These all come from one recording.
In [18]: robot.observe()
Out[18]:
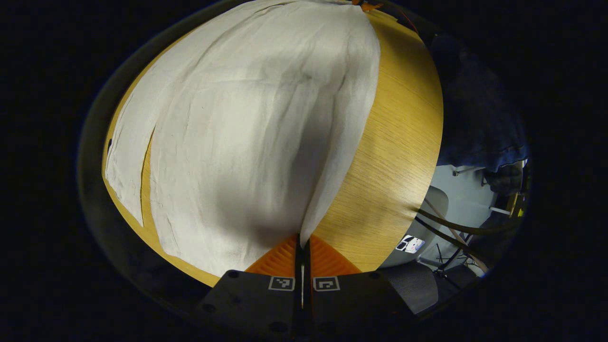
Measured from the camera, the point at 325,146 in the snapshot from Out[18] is 11.7 cm away.
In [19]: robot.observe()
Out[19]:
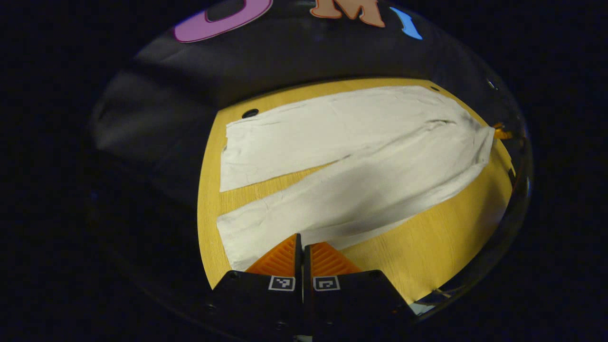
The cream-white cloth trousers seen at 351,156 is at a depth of 24.5 cm.
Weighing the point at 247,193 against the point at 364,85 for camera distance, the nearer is the point at 247,193.
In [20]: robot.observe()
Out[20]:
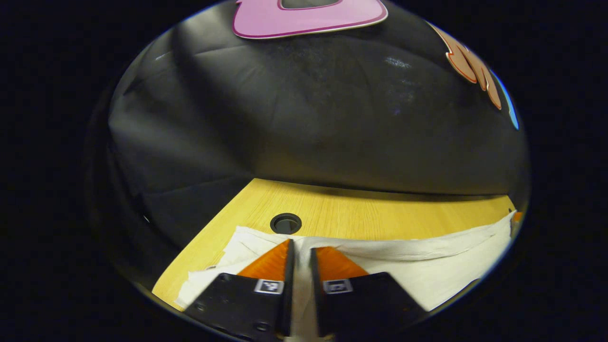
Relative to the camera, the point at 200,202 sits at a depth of 30.3 cm.
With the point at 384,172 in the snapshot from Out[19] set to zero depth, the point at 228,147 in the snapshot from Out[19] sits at 8.3 cm.
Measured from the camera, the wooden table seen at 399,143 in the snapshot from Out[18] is 11.9 cm away.
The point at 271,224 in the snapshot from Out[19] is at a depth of 20.3 cm.
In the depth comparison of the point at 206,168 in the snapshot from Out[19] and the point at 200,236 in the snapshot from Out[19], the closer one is the point at 200,236 in the snapshot from Out[19].
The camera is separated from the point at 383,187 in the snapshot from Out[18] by 12.4 cm.
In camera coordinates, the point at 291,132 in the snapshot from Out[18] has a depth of 11.4 cm.
